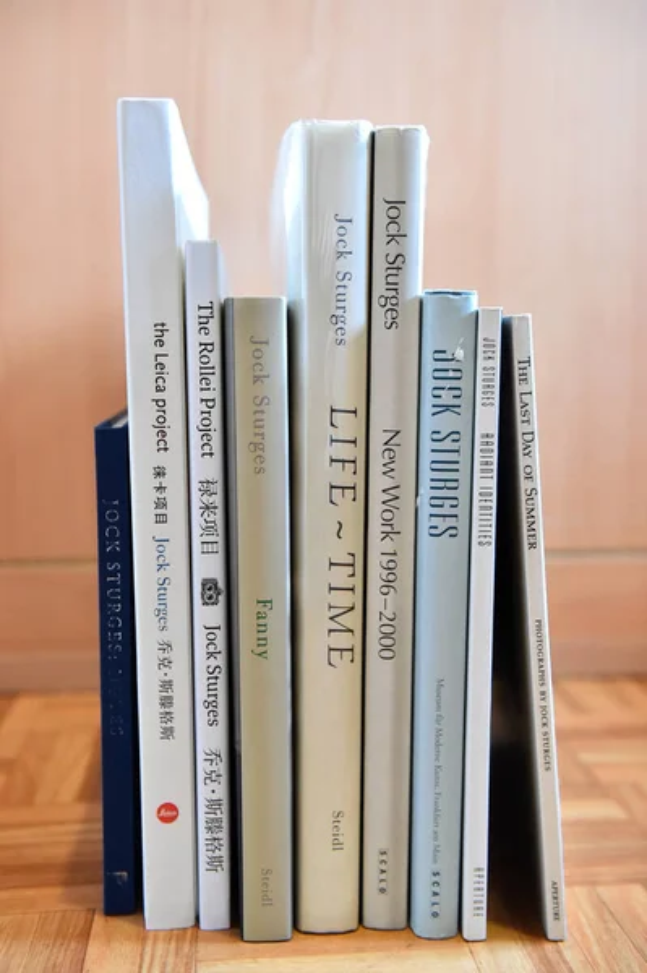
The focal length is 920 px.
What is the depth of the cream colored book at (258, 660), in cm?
46.3
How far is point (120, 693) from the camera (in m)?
0.48
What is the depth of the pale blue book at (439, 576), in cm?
46.4
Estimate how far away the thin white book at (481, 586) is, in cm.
46.6
